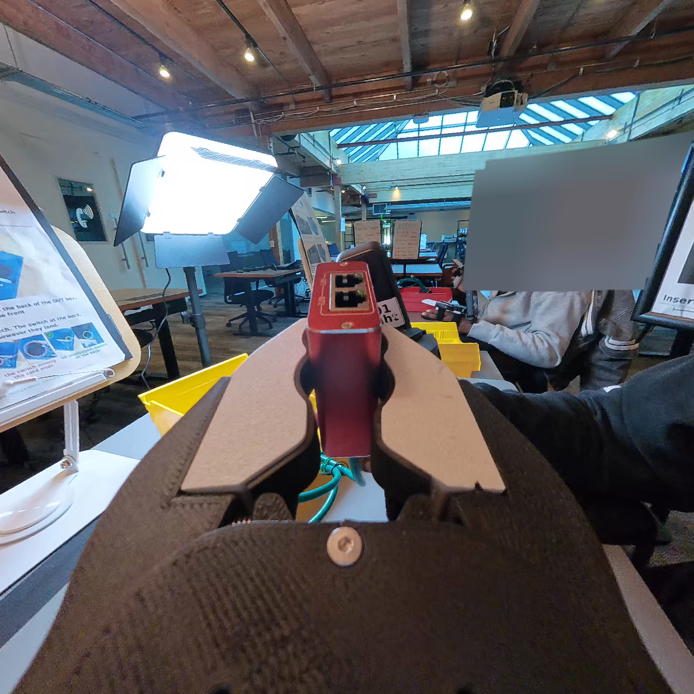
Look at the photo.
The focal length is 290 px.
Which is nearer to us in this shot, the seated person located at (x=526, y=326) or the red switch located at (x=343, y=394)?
The red switch
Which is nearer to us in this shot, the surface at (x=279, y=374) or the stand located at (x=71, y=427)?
The surface at (x=279, y=374)
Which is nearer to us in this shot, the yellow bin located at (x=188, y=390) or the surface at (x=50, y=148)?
The yellow bin located at (x=188, y=390)
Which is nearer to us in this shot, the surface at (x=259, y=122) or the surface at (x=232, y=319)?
The surface at (x=232, y=319)
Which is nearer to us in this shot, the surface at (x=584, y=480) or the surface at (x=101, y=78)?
The surface at (x=584, y=480)
